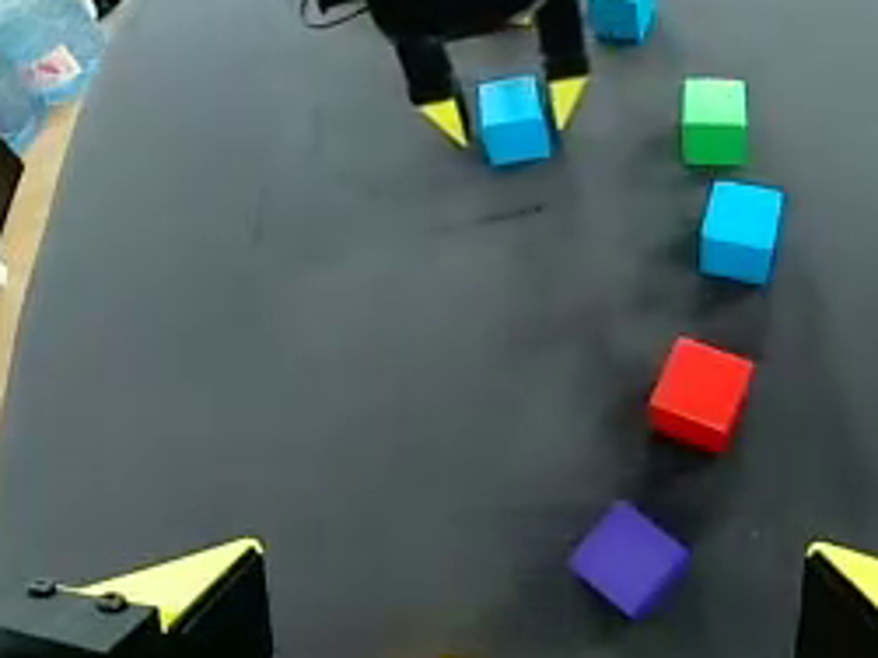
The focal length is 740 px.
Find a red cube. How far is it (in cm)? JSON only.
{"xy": [701, 393], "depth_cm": 26.2}
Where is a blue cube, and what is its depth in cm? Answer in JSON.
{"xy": [739, 232], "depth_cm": 29.3}
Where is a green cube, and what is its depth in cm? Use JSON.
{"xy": [711, 117], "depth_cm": 32.7}
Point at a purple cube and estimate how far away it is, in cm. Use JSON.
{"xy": [627, 558], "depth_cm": 23.6}
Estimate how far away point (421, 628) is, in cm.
26.2
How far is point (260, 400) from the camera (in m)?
0.327
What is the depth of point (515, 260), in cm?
34.2
